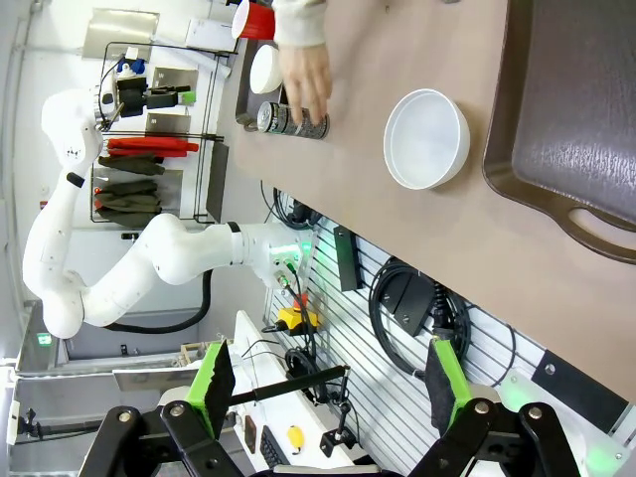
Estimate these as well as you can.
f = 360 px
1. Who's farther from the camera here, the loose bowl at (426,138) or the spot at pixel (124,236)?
It would be the spot at pixel (124,236).
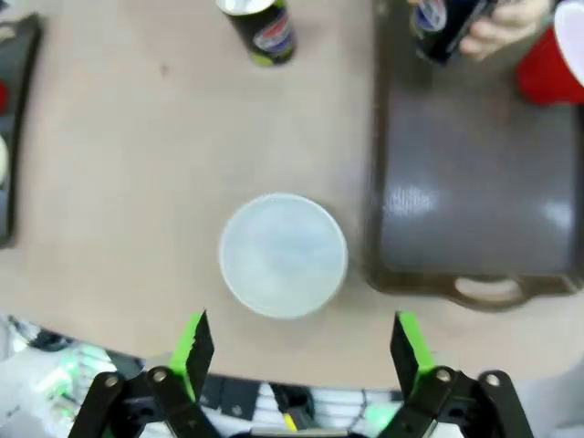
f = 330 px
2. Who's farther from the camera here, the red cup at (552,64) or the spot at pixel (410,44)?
It would be the spot at pixel (410,44).
